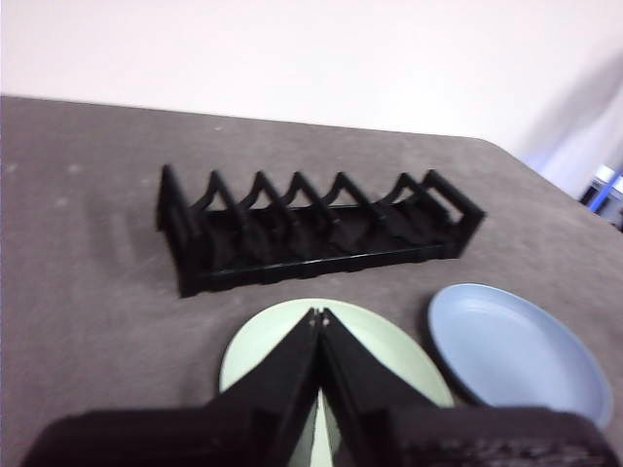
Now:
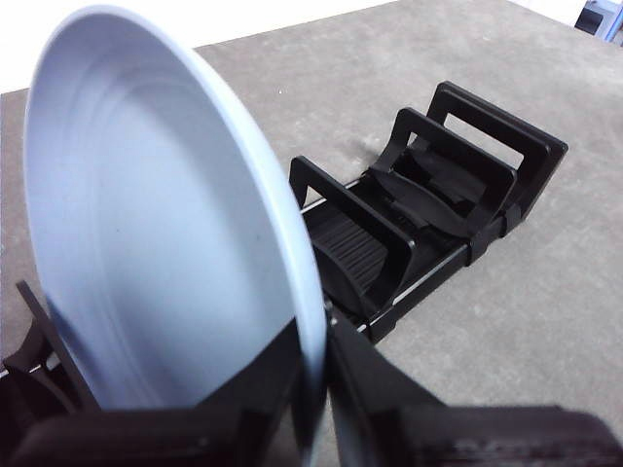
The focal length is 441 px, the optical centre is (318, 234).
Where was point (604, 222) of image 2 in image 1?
[509, 274]
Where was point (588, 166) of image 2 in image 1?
[515, 249]
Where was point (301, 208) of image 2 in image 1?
[333, 203]
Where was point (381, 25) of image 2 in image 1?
[415, 144]
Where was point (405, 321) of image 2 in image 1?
[370, 271]
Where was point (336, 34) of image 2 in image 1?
[384, 140]
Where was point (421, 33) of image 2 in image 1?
[441, 155]
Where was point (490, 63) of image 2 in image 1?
[479, 184]
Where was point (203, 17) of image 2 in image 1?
[307, 106]
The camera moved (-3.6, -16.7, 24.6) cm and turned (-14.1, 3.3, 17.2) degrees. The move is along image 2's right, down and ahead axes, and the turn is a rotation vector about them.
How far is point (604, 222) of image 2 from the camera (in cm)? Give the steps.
Same point in image 1: (509, 274)
Lens distortion: small
With the camera's turn undone = (509, 274) rotated by (14.1, -3.3, -17.2) degrees = (471, 112)
Disparity in x = 471 - 604 = -133 px
Pixels from centre = 471 - 318 = 153 px
Depth = (focal length × move right - pixels from centre × move ahead) / disparity = (441 × (-3.6) - 153 × 24.6) / (-133) = (-1587.6 - 3763.8) / (-133) = -5351.4 / (-133) = 40.2 cm
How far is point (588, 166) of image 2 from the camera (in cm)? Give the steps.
Same point in image 1: (515, 249)
Lens distortion: small
With the camera's turn undone = (515, 249) rotated by (14.1, -3.3, -17.2) degrees = (472, 85)
Disparity in x = 472 - 588 = -116 px
Pixels from centre = 472 - 318 = 154 px
Depth = (focal length × move right - pixels from centre × move ahead) / disparity = (441 × (-3.6) - 154 × 24.6) / (-116) = (-1587.6 - 3788.4) / (-116) = -5376 / (-116) = 46.3 cm
